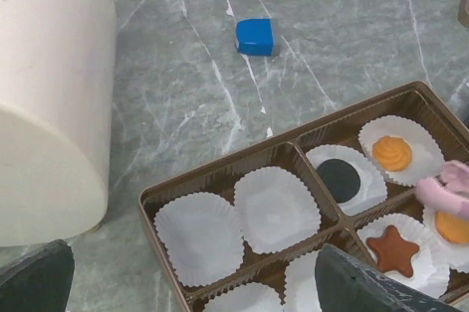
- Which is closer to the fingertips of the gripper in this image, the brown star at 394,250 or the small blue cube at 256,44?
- The brown star
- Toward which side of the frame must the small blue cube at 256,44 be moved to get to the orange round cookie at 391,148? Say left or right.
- Right
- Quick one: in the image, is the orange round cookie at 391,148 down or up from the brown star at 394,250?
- Up
